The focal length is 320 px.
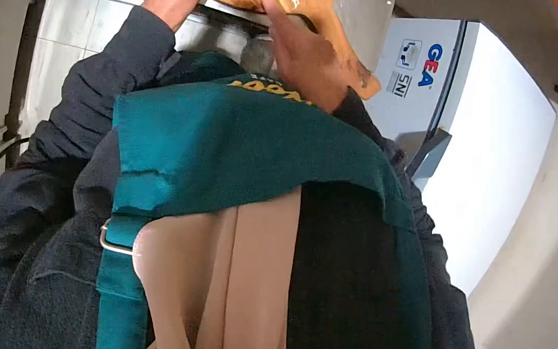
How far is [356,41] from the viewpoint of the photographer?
0.412 meters

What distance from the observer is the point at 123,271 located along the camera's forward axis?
13.5cm

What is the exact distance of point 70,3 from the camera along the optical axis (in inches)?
34.91

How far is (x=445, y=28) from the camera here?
55.6cm

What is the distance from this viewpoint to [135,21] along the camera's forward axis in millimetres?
261

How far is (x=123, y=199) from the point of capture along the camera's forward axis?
163mm

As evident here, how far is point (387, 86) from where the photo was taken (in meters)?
0.721

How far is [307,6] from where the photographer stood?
1.161 feet

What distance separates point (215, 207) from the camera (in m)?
0.171
